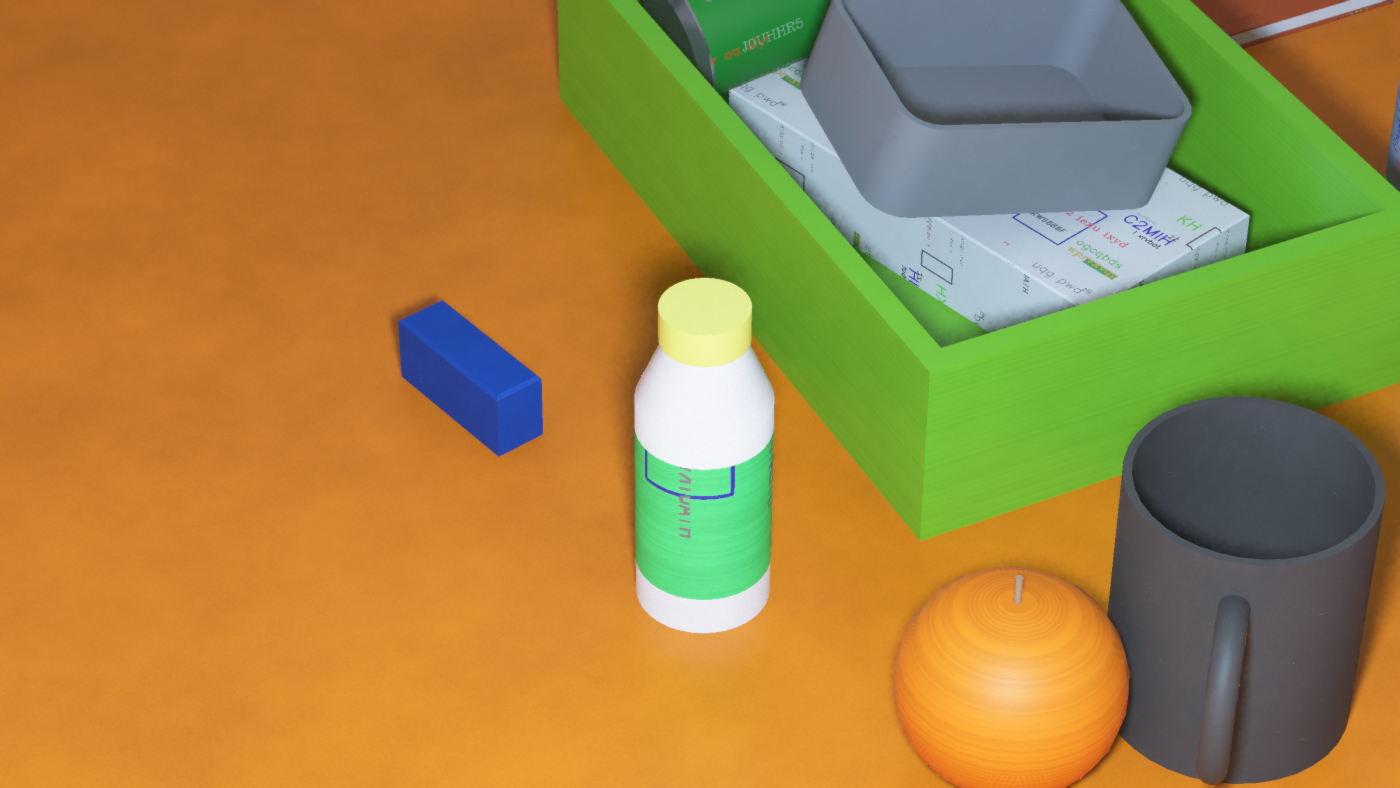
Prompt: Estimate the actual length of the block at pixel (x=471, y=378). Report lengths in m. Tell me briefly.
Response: It measures roughly 0.07 metres.

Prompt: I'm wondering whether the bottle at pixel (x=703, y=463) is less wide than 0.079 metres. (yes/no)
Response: yes

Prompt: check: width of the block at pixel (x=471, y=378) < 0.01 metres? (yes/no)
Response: no

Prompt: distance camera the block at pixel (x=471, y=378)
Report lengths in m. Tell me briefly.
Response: 1.27 metres from the camera.

